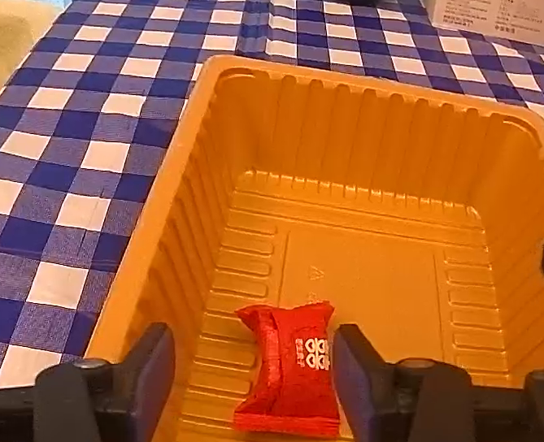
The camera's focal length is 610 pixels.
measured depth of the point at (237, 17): 53.9 cm
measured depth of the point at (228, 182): 35.3 cm
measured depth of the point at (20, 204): 33.3 cm
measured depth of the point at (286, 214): 35.4 cm
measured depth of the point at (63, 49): 46.5 cm
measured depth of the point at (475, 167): 36.2 cm
